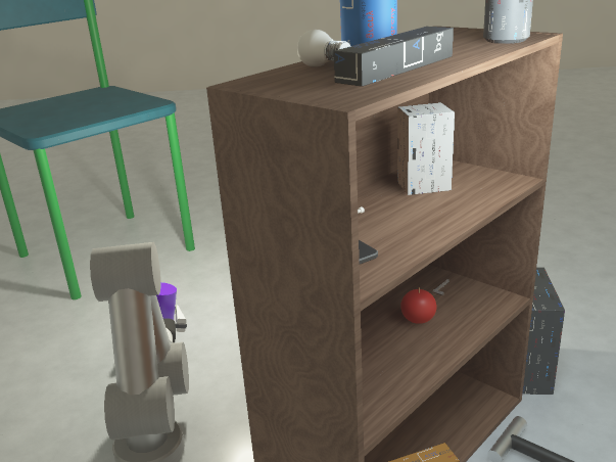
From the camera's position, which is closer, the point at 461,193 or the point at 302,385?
the point at 302,385

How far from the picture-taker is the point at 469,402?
50.25 inches

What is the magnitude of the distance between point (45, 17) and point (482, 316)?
1.513 metres

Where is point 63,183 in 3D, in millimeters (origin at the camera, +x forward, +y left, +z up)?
(2599, 998, 194)

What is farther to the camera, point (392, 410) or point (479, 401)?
point (479, 401)

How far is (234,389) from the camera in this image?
4.486 feet

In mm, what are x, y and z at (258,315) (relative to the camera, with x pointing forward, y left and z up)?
(898, 69, -119)

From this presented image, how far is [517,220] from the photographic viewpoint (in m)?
1.137

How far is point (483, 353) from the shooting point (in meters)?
1.298

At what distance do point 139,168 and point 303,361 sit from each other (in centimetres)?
203.4

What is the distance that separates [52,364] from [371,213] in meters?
0.918

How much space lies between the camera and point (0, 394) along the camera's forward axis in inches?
55.04

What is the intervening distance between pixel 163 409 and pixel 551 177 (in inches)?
68.90

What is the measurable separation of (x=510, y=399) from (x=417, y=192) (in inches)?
20.12

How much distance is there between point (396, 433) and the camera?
3.964ft

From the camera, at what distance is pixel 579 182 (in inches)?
90.17

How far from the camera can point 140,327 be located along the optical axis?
1.146m

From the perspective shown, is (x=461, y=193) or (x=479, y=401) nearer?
(x=461, y=193)

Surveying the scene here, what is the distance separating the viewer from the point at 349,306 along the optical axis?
75.7cm

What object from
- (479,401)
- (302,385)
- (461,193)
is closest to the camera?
(302,385)

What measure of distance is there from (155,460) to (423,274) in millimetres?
616

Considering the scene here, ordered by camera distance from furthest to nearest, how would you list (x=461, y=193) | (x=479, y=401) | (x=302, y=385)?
1. (x=479, y=401)
2. (x=461, y=193)
3. (x=302, y=385)

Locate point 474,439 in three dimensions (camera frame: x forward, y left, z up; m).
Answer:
(1.186, -0.308, -0.385)
